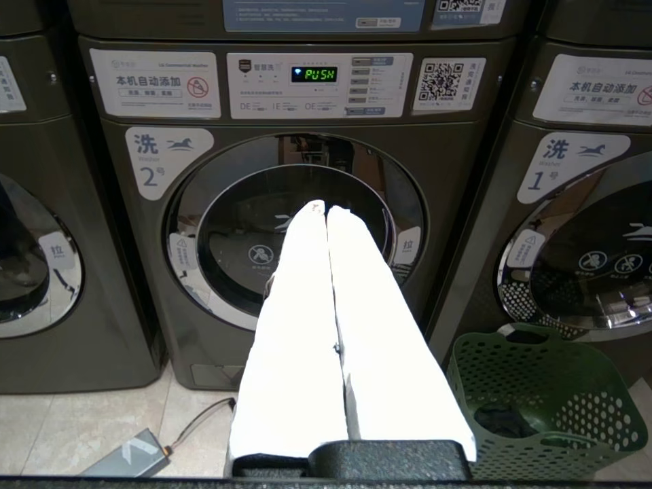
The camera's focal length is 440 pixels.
Euclidean the basket at (542, 401)–the point at (259, 34) = 120.0 centimetres.
measured depth of the basket at (542, 401) = 128.1 centimetres.
which nearer the point at (34, 388) or the point at (75, 267) = The point at (75, 267).
the point at (623, 204) camera depth = 89.2 centimetres.
measured depth of the point at (547, 337) = 112.8 centimetres.
